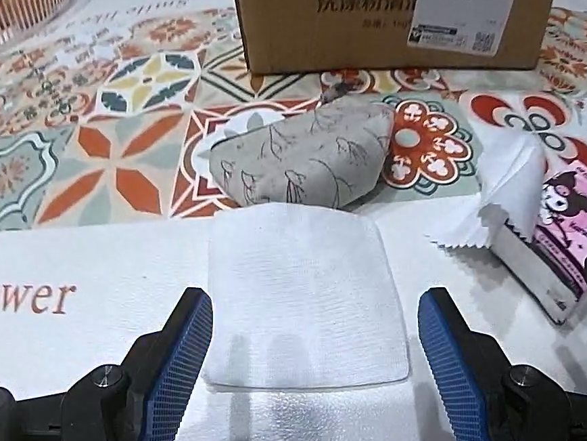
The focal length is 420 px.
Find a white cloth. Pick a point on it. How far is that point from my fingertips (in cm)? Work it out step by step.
Where the fingertips would meet: at (314, 297), depth ≈ 13.1 cm
White cloth: at (303, 292), depth ≈ 17.3 cm
Ahead = object depth - fingertip depth = 17.3 - 13.1 = 4.2 cm
Right of the fingertips ≈ -0.5 cm
Down from the fingertips ≈ 0.9 cm
Straight-line distance = √(ahead² + right² + down²) = √(4.2² + (-0.5)² + 0.9²) = 4.3 cm
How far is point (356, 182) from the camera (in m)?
0.19
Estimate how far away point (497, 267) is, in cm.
17.8
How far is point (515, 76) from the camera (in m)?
0.29
